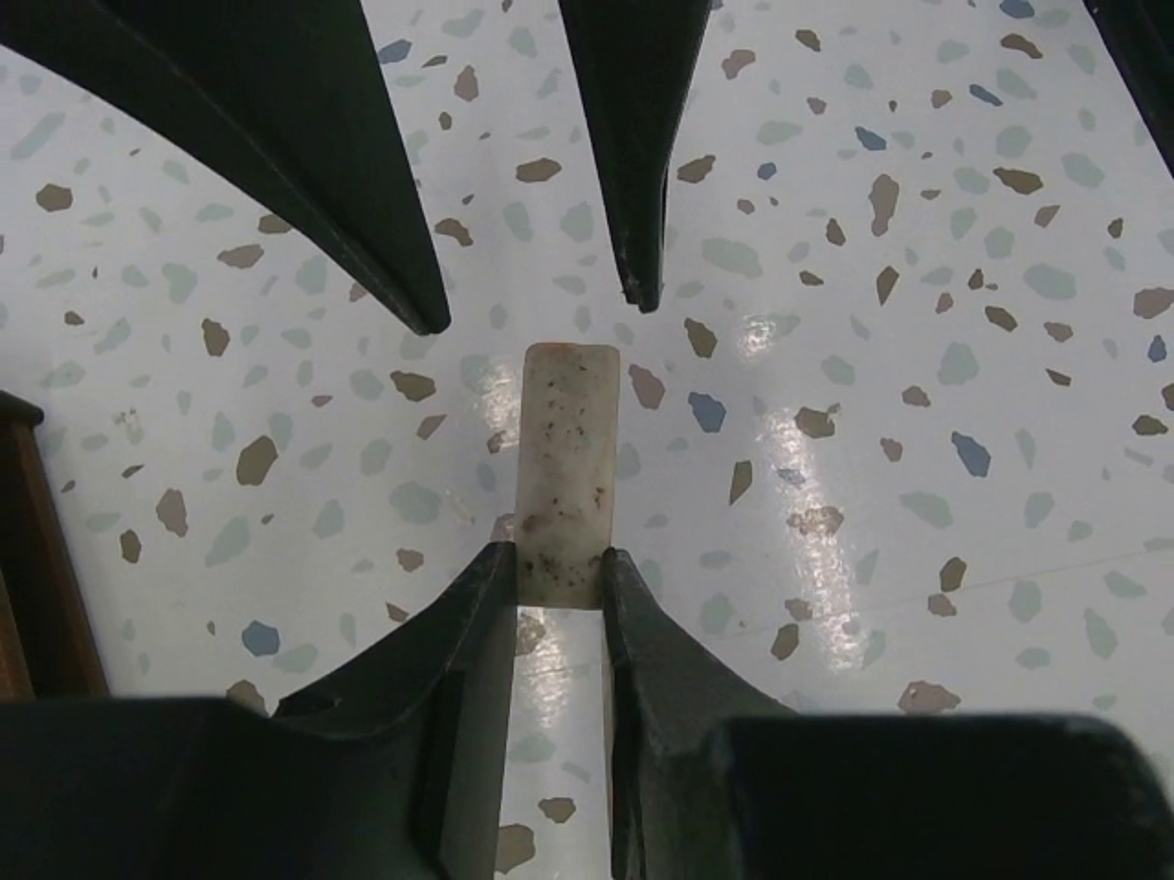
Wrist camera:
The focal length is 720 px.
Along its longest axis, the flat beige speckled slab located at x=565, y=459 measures 2.2 inches.
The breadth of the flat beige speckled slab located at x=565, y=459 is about 0.8 inches.
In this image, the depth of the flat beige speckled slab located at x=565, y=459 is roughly 5.9 inches.
